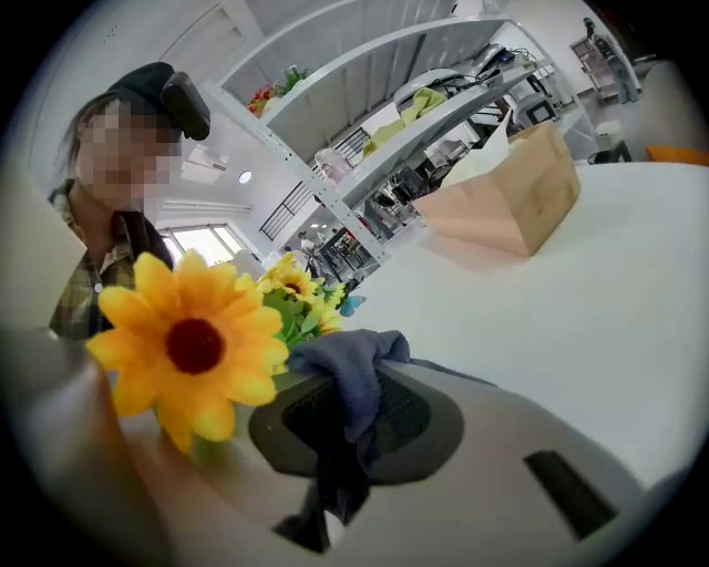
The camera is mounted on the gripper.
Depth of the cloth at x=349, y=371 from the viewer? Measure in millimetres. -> Approx. 82 millimetres.
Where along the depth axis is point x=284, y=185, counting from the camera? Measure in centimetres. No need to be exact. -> Approx. 586 centimetres.
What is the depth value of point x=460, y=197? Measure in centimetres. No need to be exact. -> Approx. 15 centimetres.
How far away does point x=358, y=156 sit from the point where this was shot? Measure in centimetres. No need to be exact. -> Approx. 599 centimetres.
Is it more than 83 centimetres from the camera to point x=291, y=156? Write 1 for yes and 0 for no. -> 0
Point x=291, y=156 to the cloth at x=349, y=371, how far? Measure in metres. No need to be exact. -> Approx. 0.66 metres.
